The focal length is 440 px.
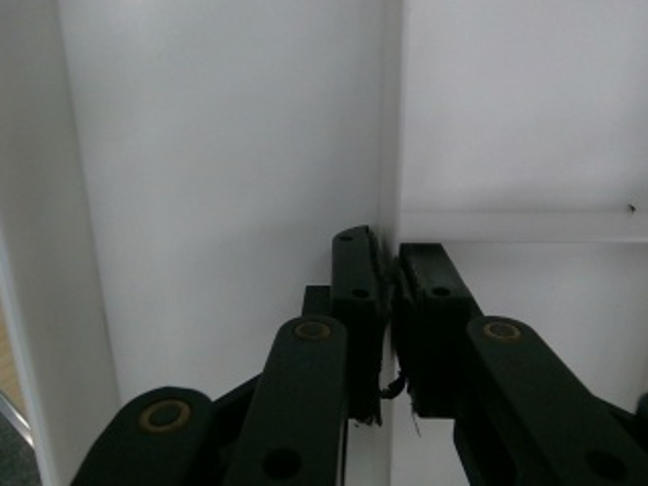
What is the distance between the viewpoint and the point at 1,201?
0.086 meters

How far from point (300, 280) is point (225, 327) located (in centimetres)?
2.5

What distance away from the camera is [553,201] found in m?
0.107

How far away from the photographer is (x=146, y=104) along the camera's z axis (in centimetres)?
10.6

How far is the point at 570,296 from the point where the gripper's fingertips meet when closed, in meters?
0.051

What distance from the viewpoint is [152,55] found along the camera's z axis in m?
0.102

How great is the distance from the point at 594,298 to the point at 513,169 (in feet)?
0.141

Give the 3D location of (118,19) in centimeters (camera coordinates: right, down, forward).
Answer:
(-4.6, -5.0, 10.0)

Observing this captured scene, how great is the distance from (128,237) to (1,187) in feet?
0.108

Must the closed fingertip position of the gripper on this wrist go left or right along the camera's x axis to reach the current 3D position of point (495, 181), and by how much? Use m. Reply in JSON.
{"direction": "right", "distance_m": 0.027}

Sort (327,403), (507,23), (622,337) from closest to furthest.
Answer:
(327,403), (507,23), (622,337)

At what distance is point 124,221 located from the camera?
0.114 metres

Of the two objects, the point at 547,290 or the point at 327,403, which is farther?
the point at 547,290

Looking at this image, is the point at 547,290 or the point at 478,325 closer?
the point at 478,325

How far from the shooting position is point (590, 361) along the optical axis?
0.392ft

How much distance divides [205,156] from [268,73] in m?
0.025

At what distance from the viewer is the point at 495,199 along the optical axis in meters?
0.108

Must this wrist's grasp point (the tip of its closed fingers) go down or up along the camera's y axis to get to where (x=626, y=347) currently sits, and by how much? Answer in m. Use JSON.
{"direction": "down", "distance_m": 0.022}

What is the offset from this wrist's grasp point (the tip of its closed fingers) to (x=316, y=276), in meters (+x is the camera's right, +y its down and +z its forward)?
(-0.017, 0.001, 0.003)

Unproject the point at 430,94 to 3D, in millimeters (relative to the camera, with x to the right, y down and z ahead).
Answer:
(25, -35, 102)

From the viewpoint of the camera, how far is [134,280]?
0.118m

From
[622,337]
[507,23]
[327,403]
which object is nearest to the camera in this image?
[327,403]

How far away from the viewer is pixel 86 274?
4.46 inches

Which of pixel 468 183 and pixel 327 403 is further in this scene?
pixel 468 183

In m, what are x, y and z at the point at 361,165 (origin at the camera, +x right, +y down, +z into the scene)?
(0.009, -0.019, 0.107)

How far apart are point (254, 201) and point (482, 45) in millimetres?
65

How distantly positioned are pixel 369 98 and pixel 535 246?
57mm
